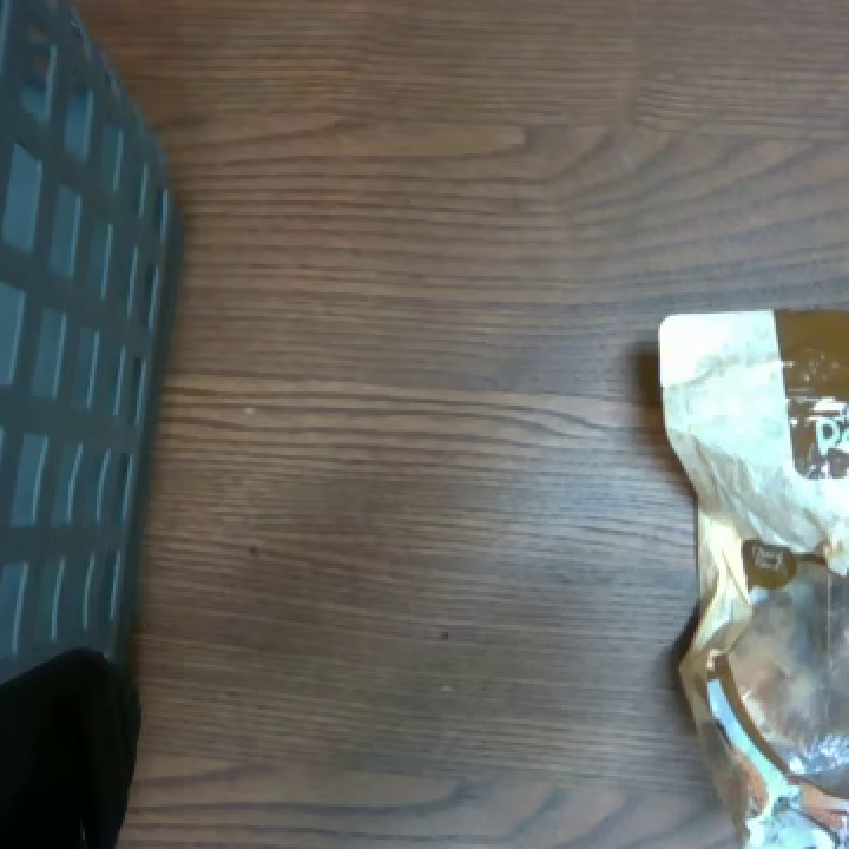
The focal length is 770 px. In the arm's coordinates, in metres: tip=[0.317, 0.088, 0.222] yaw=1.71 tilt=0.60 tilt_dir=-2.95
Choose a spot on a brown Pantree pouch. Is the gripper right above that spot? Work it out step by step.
Brown Pantree pouch: pixel (845, 413)
Where the gripper would land: (502, 586)
Offset right in the picture ≈ 0.122 m
Offset up in the picture ≈ 0.066 m
Picture right, in the arm's axes = (cos(yaw), sin(yaw)) = (cos(1.71), sin(1.71)) = (-0.139, 0.990)
Picture up, in the arm's axes = (-sin(yaw), cos(yaw)) = (-0.990, -0.139)
Move = offset right × picture right + offset up × picture up = 0.122 × (-0.139, 0.990) + 0.066 × (-0.990, -0.139) = (-0.082, 0.112) m
New position = tip + move = (0.317, 0.088) + (-0.082, 0.112) = (0.235, 0.200) m
Distance to move = √((-0.082)² + 0.112²) = 0.139 m
Lined up (within 0.02 m)? 0.139 ≥ 0.02, so no
